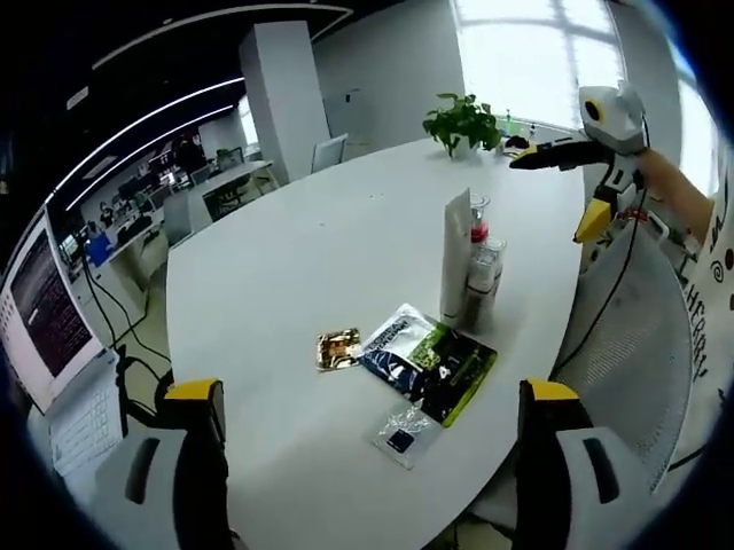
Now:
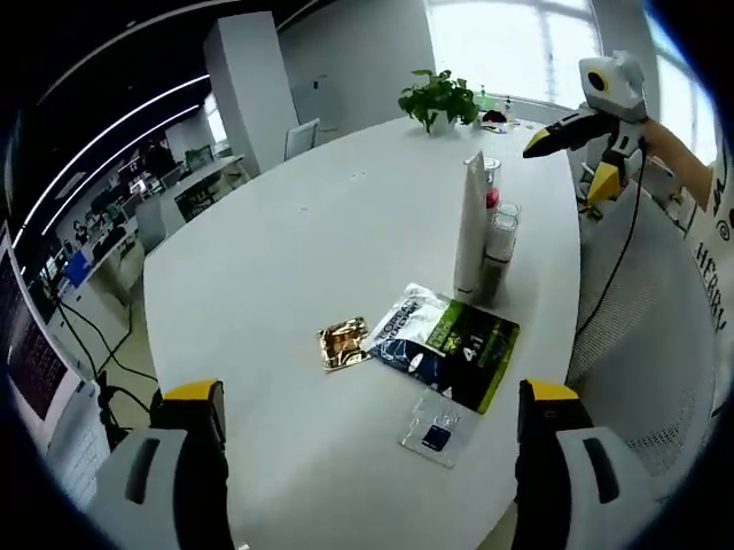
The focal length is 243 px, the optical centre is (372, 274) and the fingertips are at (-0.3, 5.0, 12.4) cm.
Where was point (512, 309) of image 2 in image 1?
[493, 336]
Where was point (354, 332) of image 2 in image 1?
[348, 340]
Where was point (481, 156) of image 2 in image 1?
[467, 194]
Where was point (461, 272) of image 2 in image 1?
[445, 299]
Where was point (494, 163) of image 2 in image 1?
[484, 200]
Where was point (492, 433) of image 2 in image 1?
[455, 443]
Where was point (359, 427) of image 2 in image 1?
[338, 422]
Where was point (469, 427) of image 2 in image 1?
[432, 436]
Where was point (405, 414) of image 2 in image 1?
[378, 416]
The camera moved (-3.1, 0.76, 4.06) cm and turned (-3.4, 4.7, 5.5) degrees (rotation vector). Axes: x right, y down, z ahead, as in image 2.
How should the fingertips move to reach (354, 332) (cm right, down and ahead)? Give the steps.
Same point in image 1: (348, 340)
Lens distortion: small
Corrected for the turn = (348, 340) rotated by (3.4, -4.7, -5.5) degrees = (334, 328)
Parallax in x = 334 − 354 = -20 px
Pixels from centre = 334 − 372 = -38 px
Depth = (focal length × move right − pixels from centre × move ahead) / parallax = (243 × (-3.1) − (-38) × 4.06) / (-20) = (-753.3 − (-154.28)) / (-20) = -599.02 / (-20) = 30.0 cm
Right of the camera ≈ -2.2 cm
Down from the camera ≈ 7.3 cm
From the fingertips = (right, down, depth) − fingertips = (-2.2, 7.3, 30.0) − (-0.3, 5.0, 12.4) = (-1.9, 2.3, 17.6) cm
Would the fingertips close on that exact spot? no
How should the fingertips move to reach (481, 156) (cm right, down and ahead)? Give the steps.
Same point in image 1: (467, 194)
Lens distortion: too large to triangulate
Depth by eye ≈ 18.0 cm
Right of the camera ≈ 9.6 cm
Down from the camera ≈ -10.4 cm
From the fingertips = (right, down, depth) − fingertips = (9.6, -10.4, 18.0) − (-0.3, 5.0, 12.4) = (9.9, -15.4, 5.6) cm
Would the fingertips close on that exact spot? no
